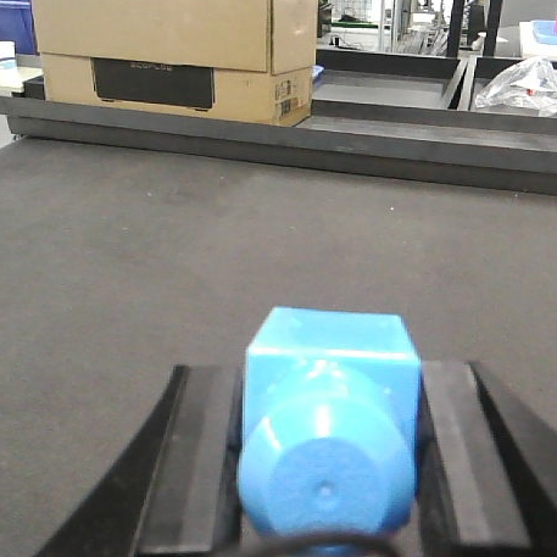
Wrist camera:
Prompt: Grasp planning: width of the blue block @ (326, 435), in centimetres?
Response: I'd estimate 2.9 centimetres.

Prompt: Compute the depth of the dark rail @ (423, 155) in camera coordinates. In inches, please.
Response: 40.4 inches, roughly.

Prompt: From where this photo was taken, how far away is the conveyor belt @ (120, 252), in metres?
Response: 0.850 metres or so.

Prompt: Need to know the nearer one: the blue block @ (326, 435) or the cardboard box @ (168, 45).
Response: Looks like the blue block.

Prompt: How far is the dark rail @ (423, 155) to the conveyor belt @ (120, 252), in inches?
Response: About 20.2 inches apart.

